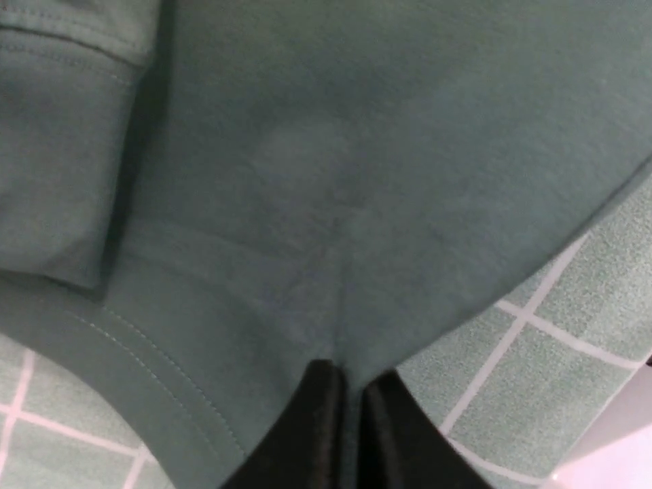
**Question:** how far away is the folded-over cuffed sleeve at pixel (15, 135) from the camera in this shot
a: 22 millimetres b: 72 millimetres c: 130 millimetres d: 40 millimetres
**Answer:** c

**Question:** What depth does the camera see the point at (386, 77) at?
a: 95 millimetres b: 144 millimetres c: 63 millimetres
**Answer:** b

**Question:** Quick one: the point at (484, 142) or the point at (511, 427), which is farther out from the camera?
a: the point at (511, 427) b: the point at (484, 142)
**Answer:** a

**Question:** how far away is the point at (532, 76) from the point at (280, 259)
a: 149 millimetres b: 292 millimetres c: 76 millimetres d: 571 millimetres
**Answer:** c

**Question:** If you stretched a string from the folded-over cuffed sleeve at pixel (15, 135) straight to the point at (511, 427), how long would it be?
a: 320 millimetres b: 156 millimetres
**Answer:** b

